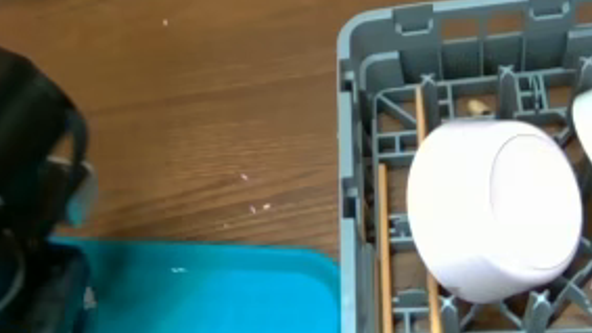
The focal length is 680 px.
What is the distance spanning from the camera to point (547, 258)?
0.396 m

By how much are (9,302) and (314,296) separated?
217mm

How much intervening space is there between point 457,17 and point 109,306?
35.1 cm

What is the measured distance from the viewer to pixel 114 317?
0.542 m

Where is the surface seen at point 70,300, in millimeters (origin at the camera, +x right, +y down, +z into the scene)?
(-140, 83, 419)

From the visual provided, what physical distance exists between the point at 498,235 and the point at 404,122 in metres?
0.194

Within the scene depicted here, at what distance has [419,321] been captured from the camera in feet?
1.558

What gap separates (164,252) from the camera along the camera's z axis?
1.810 feet

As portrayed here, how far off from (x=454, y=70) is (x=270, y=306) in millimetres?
236

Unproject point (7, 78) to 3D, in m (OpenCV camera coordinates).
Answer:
(-0.147, -0.045, 0.344)

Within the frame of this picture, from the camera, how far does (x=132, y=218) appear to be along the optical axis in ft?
1.924

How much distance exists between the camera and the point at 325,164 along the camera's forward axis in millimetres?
568

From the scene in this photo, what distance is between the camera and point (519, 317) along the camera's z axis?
1.504 feet

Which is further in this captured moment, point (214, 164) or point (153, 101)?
point (153, 101)

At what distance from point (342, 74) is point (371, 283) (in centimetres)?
14.8

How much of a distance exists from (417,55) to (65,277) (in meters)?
0.302

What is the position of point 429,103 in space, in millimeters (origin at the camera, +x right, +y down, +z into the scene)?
(101, -47, 512)

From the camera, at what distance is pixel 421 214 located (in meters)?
0.403

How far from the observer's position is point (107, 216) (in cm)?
59.4
